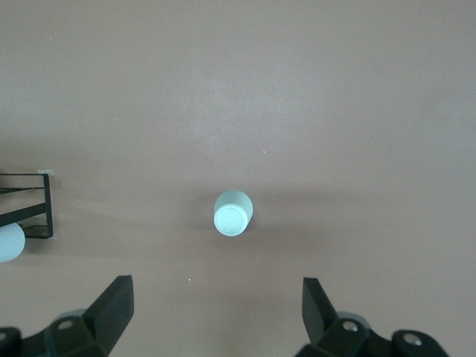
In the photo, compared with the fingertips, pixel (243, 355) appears lower.
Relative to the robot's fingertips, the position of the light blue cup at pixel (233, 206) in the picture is higher.
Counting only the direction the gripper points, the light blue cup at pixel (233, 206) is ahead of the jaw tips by 31.4 cm.
